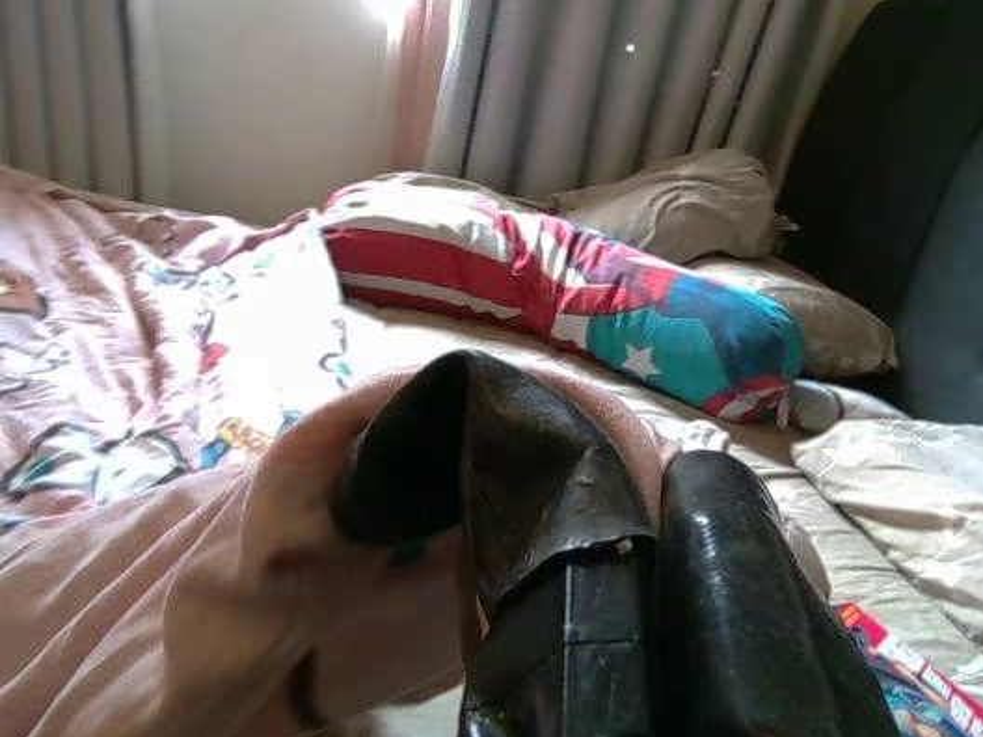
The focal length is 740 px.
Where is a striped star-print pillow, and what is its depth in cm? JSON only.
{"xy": [559, 289], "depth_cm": 123.4}
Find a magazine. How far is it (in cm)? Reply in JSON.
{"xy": [931, 698], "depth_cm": 69.6}
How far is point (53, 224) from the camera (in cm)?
118.3
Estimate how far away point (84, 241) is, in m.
1.150
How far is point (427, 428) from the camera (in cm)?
9.4
